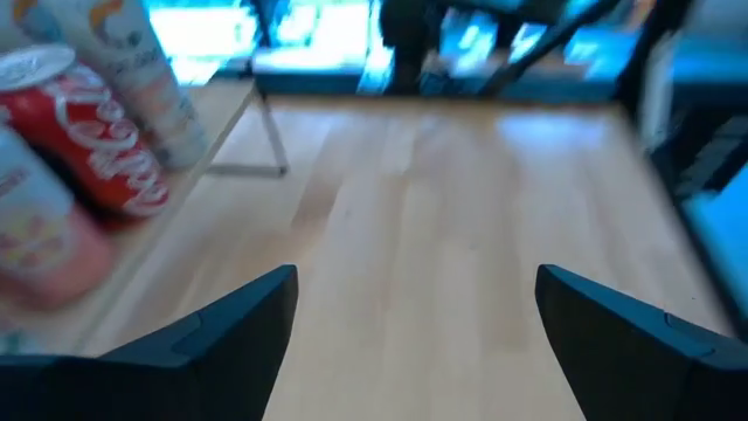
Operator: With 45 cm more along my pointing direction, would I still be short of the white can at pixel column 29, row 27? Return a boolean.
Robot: false
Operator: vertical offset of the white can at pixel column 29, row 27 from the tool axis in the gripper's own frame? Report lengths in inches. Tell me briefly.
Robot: Move 3 in up.
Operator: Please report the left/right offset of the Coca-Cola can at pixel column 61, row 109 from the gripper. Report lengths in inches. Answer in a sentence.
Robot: In the left-right direction, the Coca-Cola can at pixel column 61, row 109 is displaced from the claw by 8 in to the left.
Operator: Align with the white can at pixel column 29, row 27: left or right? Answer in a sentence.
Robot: To center on the white can at pixel column 29, row 27, the arm must translate left.
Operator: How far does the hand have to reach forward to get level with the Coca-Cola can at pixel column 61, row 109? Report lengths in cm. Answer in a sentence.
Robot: The Coca-Cola can at pixel column 61, row 109 lies ahead of the gripper tips, along the gripper axis, by 13 cm.
